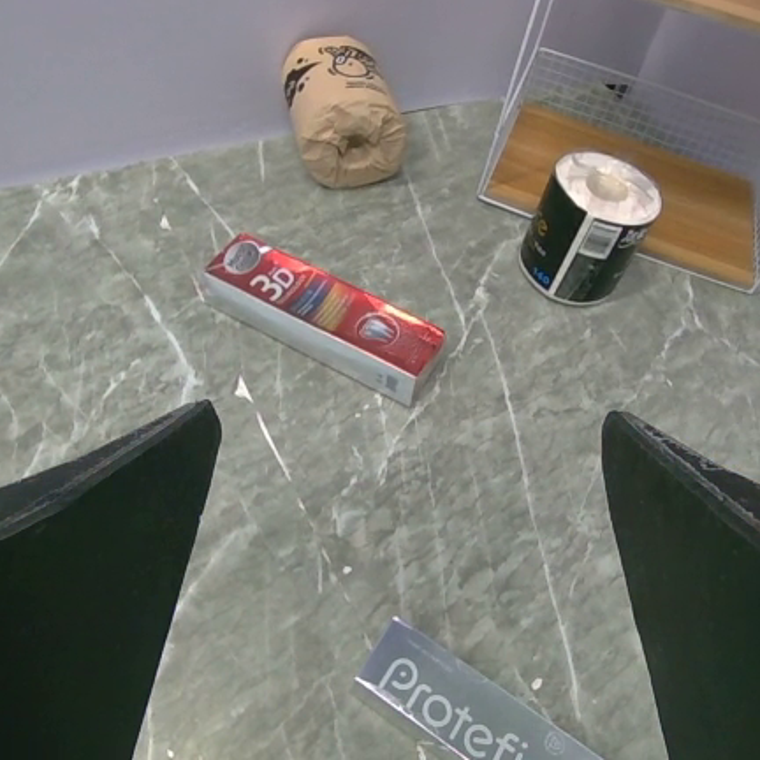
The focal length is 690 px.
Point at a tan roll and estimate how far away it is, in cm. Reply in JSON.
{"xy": [349, 125], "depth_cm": 62.3}
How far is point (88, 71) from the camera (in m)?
0.588
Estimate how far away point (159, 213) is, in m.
0.628
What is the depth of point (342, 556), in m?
0.465
